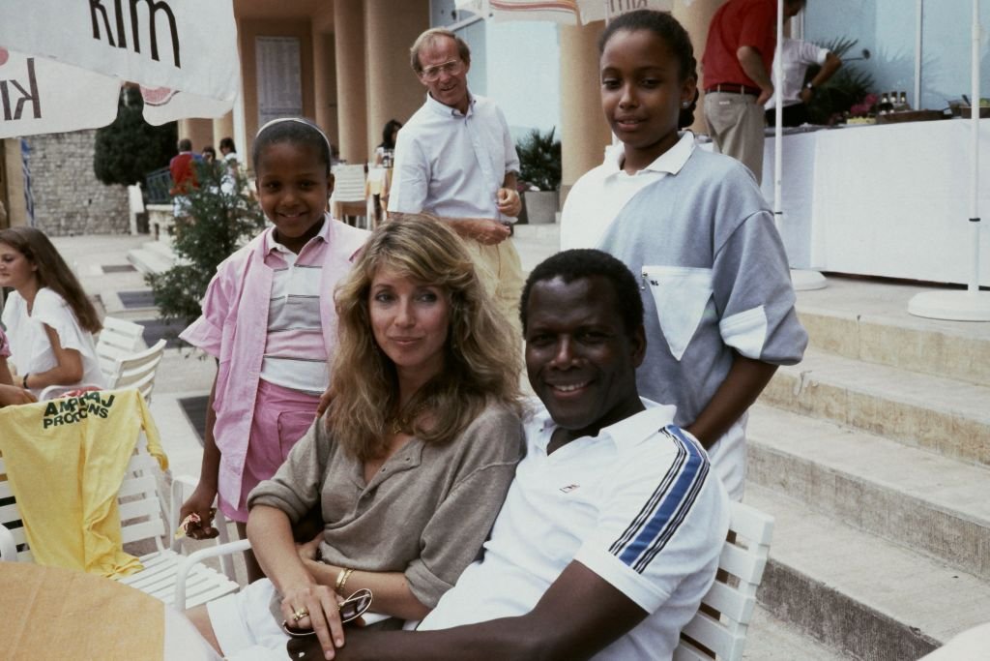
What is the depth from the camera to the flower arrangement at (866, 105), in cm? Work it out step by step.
Opposite edges: (850, 110), (876, 109)
Real size parallel to the image plane ≈ 18.4 cm
Size in pixels = √((876 − 850)² + (110 − 109)²) = 26 px
Focal length ≈ 1030 px
Depth = focal length × real size ÷ size in pixels = 1030 × 18.4 ÷ 26 = 728.9 cm
